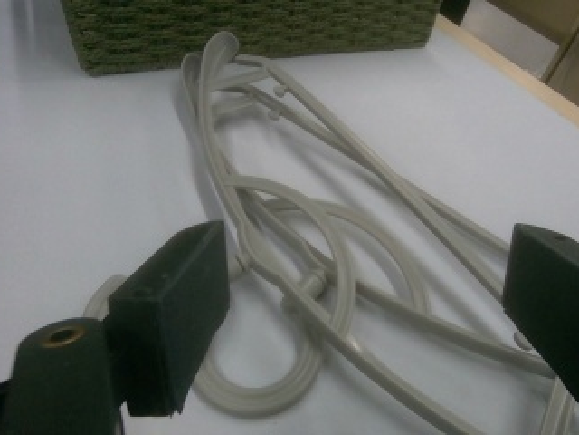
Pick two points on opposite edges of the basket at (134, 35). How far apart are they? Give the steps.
Physical size ~ 37.0 cm
Opposite edges: (71, 37), (427, 37)
Size in the image = 427 - 71 = 356 px
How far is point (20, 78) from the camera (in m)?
0.306
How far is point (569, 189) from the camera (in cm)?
32.4
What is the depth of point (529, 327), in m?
0.090
